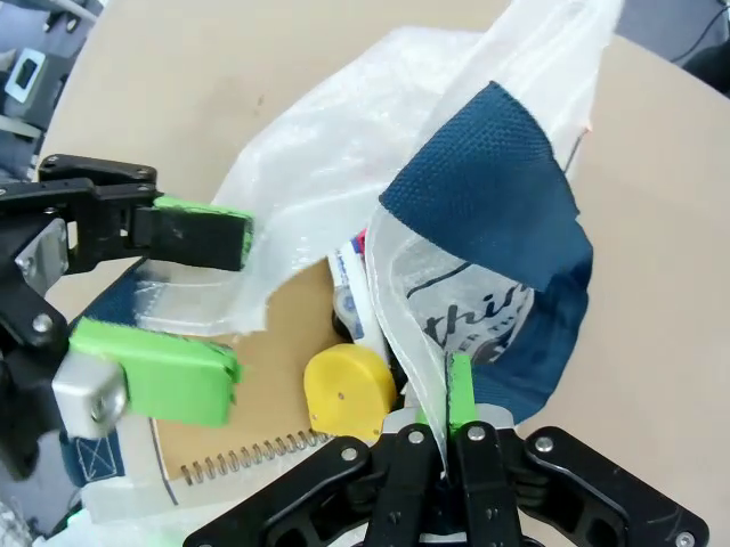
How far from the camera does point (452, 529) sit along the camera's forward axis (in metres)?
0.083

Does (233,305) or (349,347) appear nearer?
(233,305)

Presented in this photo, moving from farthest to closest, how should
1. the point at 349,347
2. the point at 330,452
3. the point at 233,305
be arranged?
the point at 349,347, the point at 233,305, the point at 330,452

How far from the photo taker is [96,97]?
35.0 cm

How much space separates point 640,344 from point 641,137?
17.1cm

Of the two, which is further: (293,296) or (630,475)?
(293,296)

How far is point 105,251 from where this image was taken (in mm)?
135

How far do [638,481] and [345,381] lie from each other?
0.531ft

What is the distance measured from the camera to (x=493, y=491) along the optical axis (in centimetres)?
7.5

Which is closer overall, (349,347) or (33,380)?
(33,380)

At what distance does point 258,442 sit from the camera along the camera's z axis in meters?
0.222

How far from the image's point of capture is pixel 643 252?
0.275m

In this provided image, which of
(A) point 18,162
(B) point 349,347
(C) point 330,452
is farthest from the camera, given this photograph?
(A) point 18,162

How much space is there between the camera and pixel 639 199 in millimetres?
277

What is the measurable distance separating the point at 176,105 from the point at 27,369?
332 millimetres

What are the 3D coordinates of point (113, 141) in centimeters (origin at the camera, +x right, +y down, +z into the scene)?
(-24.2, -14.2, 34.4)

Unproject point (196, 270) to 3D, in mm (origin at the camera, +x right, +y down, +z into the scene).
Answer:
(-65, -6, 160)

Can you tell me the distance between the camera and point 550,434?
0.092 m

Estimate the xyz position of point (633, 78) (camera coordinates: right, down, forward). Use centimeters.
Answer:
(24.2, -18.3, 27.6)

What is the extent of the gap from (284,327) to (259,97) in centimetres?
20.7

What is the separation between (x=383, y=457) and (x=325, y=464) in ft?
0.048

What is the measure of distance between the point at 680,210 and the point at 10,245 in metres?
0.413

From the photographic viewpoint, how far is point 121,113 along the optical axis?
343 millimetres
